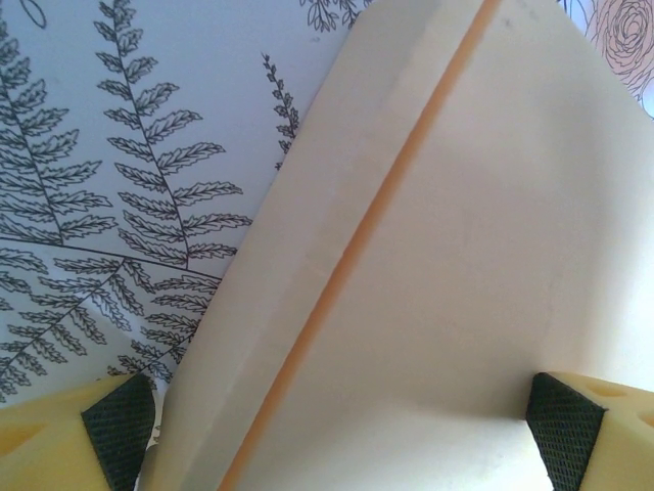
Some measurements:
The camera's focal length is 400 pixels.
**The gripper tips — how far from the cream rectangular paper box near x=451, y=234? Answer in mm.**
Looks like 46 millimeters.

